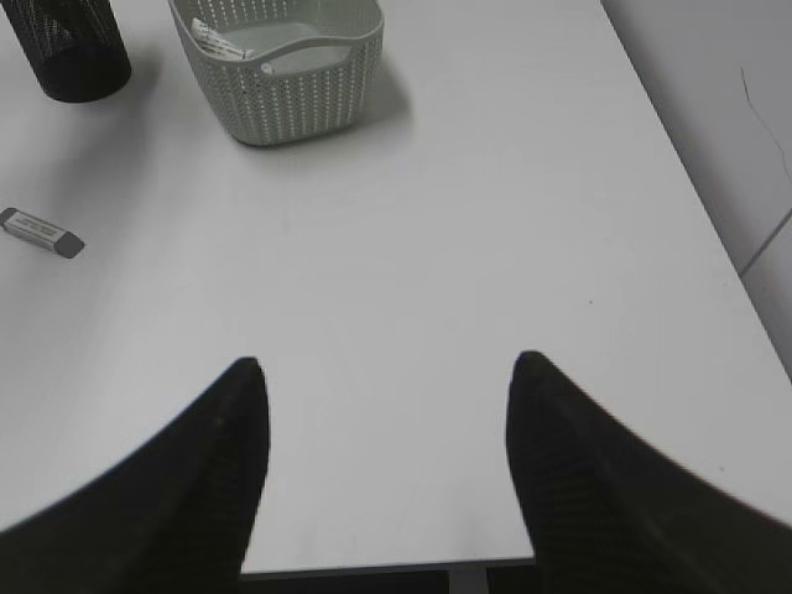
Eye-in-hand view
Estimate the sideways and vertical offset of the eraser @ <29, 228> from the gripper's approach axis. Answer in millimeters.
246 mm to the left / 73 mm down
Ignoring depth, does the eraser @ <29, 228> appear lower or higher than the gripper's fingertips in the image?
higher
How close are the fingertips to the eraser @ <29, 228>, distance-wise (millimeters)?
399 mm
